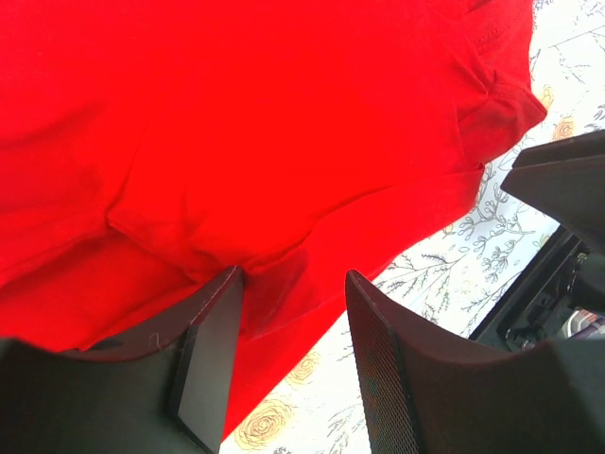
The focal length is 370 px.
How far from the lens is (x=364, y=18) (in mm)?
171

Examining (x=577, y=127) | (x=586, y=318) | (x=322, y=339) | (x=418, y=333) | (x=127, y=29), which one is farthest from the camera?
(x=586, y=318)

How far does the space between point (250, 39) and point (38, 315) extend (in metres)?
0.14

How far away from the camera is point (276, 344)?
204 millimetres

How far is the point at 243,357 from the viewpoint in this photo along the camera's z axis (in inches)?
7.73

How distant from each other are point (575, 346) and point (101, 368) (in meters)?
0.05

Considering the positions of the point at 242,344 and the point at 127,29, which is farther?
the point at 242,344

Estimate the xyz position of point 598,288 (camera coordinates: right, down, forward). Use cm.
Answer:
(25.2, 4.8, 30.3)

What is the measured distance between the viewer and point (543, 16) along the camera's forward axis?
236 millimetres

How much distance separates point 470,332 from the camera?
11.63 inches

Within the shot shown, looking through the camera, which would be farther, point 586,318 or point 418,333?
point 586,318

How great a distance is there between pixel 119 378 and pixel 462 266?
0.866 feet

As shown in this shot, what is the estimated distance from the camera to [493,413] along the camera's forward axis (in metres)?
0.04

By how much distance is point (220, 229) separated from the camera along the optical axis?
16.0 cm

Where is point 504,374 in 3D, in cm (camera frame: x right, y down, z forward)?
(2.3, 1.6, 4.1)

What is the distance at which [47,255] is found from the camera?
0.13 metres

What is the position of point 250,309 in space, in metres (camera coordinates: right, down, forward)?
(-0.020, 0.036, 0.171)

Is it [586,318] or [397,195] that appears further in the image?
[586,318]

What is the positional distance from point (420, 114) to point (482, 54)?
5.3cm

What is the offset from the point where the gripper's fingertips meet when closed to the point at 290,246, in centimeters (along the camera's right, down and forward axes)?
(-0.1, -1.1, 2.4)

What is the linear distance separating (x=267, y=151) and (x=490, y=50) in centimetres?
14.5

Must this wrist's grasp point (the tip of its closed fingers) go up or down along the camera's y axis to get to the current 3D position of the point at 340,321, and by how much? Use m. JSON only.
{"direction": "down", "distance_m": 0.038}

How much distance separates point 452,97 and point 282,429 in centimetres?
22.2

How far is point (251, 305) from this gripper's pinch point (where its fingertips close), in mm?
32

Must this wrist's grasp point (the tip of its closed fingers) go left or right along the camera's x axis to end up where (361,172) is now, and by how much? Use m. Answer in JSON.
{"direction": "right", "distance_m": 0.036}

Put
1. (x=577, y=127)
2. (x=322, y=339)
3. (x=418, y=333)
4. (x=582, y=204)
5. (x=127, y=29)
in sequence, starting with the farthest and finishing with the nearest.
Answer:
(x=577, y=127), (x=322, y=339), (x=582, y=204), (x=127, y=29), (x=418, y=333)

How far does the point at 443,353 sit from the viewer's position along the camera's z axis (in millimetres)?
65
